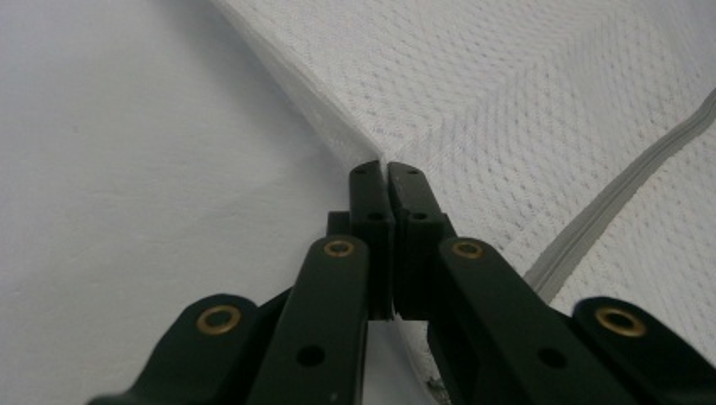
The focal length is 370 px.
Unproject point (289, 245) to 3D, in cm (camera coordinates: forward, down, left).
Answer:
(11.1, 1.3, 2.1)

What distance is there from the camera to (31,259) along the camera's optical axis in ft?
0.295

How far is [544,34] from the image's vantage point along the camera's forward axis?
0.186 metres

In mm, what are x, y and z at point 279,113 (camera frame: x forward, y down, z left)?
(120, -29, 26)

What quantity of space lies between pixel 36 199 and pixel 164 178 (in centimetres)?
3.0

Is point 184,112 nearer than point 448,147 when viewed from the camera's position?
Yes

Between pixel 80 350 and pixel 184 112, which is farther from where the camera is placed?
pixel 184 112

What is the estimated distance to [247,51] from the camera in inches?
5.02

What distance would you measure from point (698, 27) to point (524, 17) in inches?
5.54

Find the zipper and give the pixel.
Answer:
[608,210]

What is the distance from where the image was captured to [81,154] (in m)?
0.101

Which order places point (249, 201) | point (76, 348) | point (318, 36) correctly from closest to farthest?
point (76, 348)
point (249, 201)
point (318, 36)

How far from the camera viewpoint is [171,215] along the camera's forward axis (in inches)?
4.06

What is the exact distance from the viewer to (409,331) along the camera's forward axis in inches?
3.83

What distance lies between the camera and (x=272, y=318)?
6.7 cm

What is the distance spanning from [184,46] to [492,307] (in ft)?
0.399

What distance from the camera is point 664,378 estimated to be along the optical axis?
0.050 metres

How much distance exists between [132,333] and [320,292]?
5.9cm
